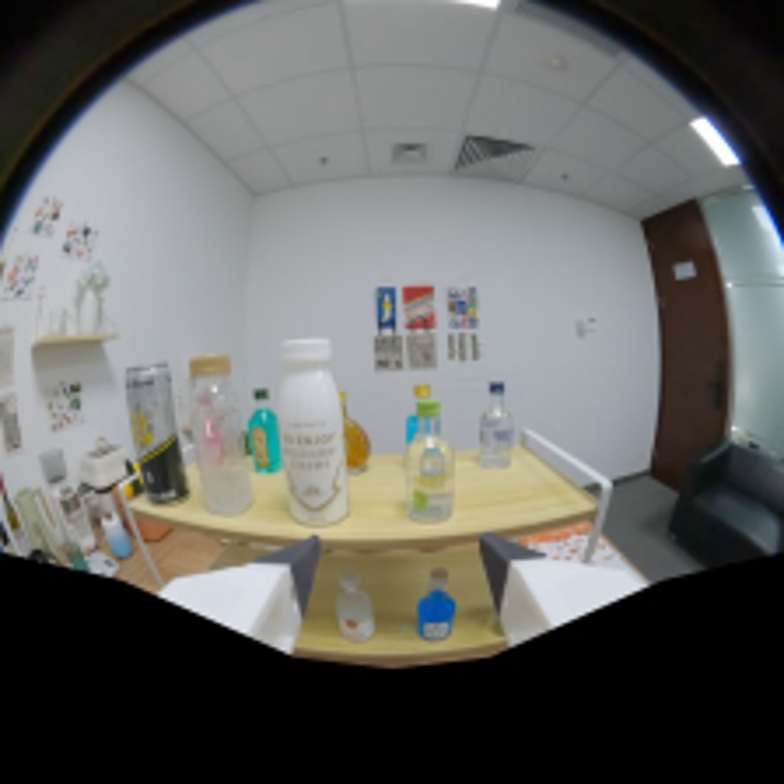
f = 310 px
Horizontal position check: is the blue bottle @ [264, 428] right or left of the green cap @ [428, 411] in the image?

Left

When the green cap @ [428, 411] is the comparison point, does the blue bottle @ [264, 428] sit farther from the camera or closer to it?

Farther

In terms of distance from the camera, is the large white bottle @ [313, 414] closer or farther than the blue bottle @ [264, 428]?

Closer

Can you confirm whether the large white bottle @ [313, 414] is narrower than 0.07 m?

Yes

